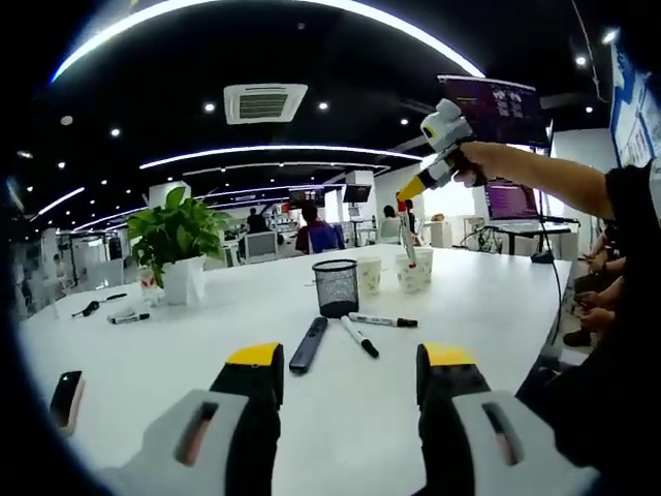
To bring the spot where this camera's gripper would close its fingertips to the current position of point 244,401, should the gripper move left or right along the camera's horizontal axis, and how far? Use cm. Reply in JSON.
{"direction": "left", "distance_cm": 3.3}

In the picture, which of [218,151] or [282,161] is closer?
[218,151]

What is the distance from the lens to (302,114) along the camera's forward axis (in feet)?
10.246

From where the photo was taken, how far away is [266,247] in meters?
2.831

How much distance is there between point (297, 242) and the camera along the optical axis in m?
2.949

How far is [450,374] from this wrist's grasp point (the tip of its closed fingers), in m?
0.070

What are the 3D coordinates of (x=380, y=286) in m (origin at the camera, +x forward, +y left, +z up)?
(0.572, -0.100, -0.093)

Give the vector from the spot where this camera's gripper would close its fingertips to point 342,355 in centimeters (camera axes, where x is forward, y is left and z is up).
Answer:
(15.5, -0.2, -9.4)

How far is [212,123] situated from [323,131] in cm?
223.4

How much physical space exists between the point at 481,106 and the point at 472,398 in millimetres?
1166

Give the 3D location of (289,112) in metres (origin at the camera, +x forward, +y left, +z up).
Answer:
(2.497, 0.736, 1.922)

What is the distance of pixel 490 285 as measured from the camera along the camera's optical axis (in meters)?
0.449

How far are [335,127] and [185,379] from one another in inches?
177.48

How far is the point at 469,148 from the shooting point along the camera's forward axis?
11.40 inches

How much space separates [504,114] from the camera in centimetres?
68.3

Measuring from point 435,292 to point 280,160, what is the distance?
5.691 metres

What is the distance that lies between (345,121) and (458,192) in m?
3.129

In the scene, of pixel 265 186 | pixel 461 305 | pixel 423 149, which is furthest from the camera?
pixel 265 186

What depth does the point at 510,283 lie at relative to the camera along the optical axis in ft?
1.415

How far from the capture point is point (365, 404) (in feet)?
0.599

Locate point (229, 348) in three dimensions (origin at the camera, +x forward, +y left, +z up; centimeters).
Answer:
(29.9, 18.7, -16.0)

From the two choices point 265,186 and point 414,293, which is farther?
point 265,186

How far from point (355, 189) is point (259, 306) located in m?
3.811

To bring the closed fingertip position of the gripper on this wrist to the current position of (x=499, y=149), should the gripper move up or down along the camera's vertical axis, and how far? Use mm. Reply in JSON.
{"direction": "up", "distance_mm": 221}

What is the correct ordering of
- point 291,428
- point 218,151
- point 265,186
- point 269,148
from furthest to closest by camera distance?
point 265,186, point 269,148, point 218,151, point 291,428

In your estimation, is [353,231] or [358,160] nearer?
[353,231]

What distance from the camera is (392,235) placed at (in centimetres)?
356.2
